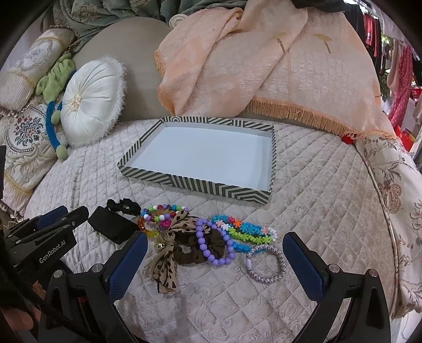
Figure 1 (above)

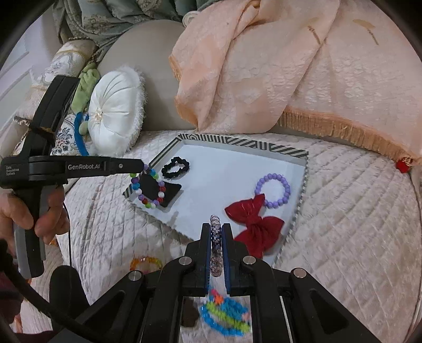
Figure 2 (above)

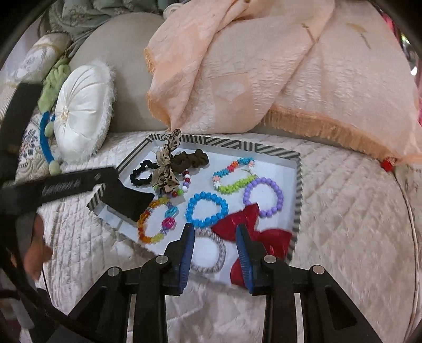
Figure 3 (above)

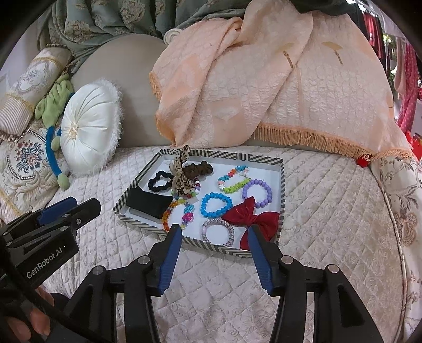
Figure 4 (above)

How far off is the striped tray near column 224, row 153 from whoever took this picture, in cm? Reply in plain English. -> 38.4cm, roughly.
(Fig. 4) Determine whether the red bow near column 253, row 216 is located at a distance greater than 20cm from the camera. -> yes
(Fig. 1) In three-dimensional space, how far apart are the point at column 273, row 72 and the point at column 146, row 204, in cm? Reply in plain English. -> Best guess: 46.9cm.
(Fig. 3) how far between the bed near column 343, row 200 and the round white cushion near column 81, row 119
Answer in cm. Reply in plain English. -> I get 67.5cm.
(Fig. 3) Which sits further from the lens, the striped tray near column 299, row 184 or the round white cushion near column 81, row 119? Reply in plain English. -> The round white cushion is further.
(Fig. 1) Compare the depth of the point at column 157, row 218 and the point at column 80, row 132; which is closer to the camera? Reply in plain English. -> The point at column 157, row 218 is closer to the camera.
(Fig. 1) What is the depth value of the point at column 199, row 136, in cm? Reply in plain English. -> About 41.9cm.
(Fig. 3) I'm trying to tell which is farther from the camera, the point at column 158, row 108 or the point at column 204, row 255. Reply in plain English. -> The point at column 158, row 108 is farther.
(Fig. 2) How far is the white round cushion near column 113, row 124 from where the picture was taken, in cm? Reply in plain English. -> Its depth is about 46.9cm.
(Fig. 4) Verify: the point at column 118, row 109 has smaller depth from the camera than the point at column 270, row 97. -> no
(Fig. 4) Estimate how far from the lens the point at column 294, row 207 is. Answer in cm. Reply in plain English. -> 29.1cm.
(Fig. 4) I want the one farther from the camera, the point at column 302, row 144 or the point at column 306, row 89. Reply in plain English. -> The more distant is the point at column 302, row 144.
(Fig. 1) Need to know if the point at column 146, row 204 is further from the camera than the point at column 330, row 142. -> no
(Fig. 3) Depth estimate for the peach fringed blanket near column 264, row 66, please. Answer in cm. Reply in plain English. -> Around 23.8cm.
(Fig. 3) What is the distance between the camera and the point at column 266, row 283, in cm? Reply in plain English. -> The camera is 6.5cm from the point at column 266, row 283.
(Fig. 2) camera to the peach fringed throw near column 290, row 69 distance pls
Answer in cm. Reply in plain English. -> Around 23.4cm.
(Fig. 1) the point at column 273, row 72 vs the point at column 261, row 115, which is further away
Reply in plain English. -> The point at column 261, row 115 sits farther back.
